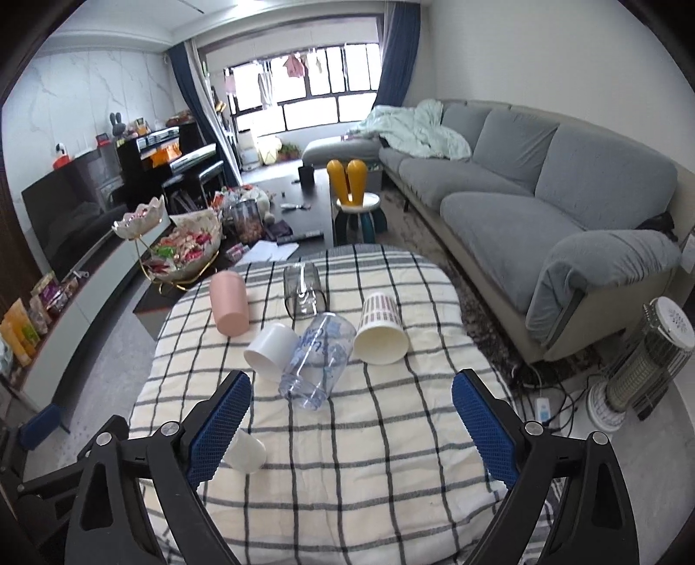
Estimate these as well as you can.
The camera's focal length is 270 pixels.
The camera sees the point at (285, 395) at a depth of 34.0 centimetres.
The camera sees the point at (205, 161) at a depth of 244.3 centimetres.
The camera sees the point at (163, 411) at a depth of 31.7 centimetres.
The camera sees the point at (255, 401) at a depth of 33.8 centimetres.
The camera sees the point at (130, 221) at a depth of 56.4 centimetres.
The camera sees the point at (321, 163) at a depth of 228.5 centimetres.
